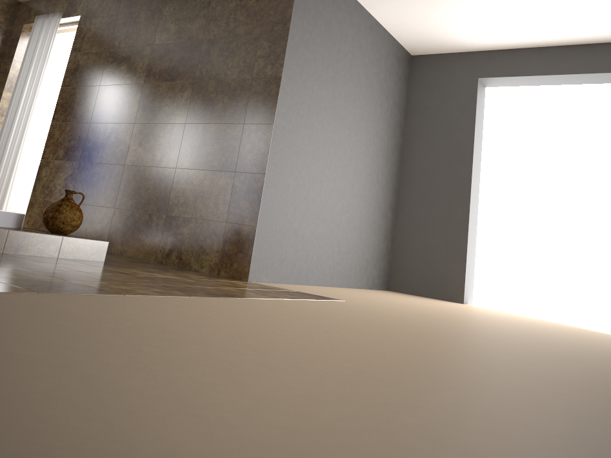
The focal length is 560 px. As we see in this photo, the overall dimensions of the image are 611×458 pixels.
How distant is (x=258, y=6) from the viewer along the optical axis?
4.09m

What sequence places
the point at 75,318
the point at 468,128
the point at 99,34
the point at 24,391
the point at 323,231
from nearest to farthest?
the point at 24,391, the point at 75,318, the point at 323,231, the point at 99,34, the point at 468,128

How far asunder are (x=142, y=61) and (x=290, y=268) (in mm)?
2205

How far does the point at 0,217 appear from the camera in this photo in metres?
3.20

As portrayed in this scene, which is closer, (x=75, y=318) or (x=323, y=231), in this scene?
(x=75, y=318)

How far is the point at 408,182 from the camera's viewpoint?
5811 mm

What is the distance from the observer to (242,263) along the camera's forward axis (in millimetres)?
3872

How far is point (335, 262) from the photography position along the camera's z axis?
483 cm

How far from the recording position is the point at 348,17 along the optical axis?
15.2ft

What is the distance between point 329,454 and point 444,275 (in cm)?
495

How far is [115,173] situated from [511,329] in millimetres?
3205

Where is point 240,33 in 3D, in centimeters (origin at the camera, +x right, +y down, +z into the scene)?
(-51, -151, 415)

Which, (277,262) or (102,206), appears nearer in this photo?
(277,262)

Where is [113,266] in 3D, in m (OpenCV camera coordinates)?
(-1.11, 0.20, 3.35)

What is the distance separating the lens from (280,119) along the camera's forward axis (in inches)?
155

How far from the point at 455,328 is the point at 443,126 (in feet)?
11.0

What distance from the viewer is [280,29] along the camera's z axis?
395 cm

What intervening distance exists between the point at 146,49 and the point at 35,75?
1.54 m

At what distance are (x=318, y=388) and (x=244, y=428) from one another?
0.31m

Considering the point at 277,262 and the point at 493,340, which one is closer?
the point at 493,340

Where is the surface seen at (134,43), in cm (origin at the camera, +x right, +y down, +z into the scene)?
(-155, -164, 480)

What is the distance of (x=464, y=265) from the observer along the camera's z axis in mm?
5446

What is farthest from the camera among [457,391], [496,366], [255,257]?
[255,257]
